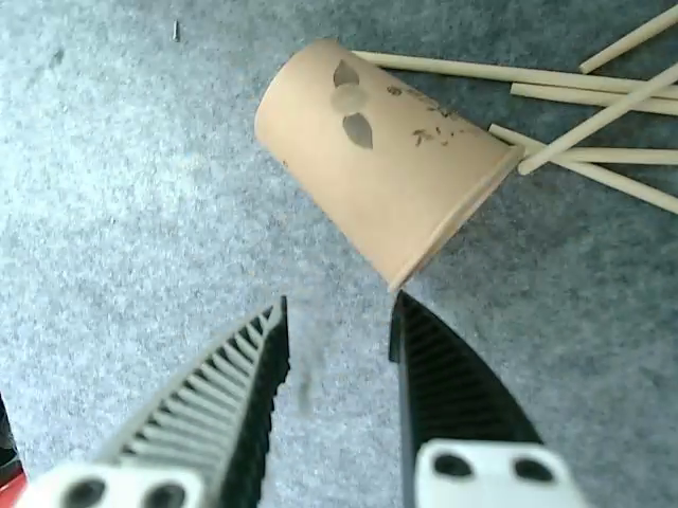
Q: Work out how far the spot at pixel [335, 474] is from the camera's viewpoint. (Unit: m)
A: Around 0.262 metres
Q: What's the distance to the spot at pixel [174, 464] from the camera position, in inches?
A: Around 3.2 inches
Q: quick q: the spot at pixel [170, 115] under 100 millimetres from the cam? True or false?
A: False
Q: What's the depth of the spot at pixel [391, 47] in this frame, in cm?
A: Around 20.9 centimetres
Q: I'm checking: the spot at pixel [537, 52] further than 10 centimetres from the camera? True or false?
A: True
